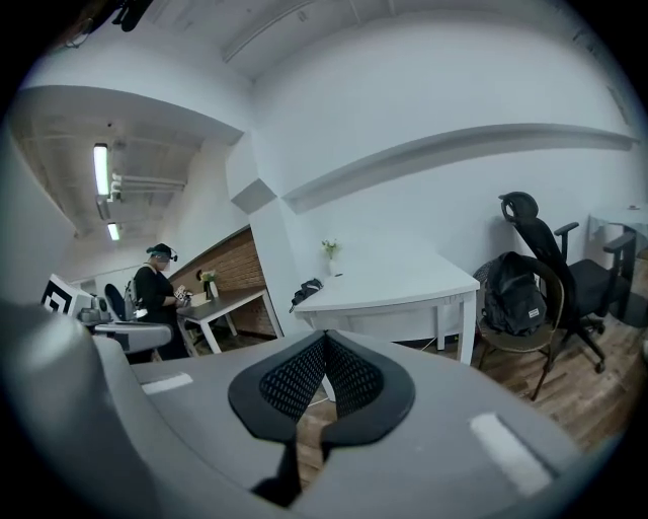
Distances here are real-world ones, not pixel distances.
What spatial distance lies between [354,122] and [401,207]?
662 mm

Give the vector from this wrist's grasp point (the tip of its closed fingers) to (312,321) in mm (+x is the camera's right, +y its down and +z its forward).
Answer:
(-60, 274, 624)

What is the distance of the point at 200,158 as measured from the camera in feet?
5.82

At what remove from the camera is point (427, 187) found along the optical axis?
0.86 m

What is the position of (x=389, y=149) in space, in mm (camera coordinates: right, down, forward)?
(395, -665, 798)

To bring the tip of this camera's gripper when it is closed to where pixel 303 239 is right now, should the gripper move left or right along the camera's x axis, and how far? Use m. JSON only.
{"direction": "left", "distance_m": 0.189}

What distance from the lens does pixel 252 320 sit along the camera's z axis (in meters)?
1.92

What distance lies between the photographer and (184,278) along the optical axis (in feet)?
9.47

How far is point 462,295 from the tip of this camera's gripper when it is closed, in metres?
0.57

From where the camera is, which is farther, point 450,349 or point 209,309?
point 209,309

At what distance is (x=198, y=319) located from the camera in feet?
3.25

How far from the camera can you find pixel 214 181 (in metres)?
1.64

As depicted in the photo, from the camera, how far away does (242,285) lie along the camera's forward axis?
186.6 centimetres

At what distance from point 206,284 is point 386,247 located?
2.21 m

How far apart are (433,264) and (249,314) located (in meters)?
2.17

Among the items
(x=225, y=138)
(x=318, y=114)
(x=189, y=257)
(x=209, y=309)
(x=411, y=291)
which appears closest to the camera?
(x=411, y=291)

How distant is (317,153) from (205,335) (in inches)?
64.61

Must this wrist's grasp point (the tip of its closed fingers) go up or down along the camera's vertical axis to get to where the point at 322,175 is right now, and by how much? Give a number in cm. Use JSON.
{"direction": "up", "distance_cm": 61.9}

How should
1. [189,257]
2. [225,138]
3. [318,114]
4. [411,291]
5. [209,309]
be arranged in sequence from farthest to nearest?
[189,257] > [209,309] > [225,138] > [318,114] > [411,291]

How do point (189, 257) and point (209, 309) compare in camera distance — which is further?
point (189, 257)

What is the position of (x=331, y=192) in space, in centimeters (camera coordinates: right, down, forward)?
(4.6, -50.7, 114.8)

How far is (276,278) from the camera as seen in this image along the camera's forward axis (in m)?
1.28

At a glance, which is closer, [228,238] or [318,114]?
[318,114]

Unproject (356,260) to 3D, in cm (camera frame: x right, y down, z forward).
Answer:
(23.6, 2.6, 114.5)

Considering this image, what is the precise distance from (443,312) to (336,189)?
4.039ft

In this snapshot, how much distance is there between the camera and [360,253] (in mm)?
1126

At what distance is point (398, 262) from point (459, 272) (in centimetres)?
49.9
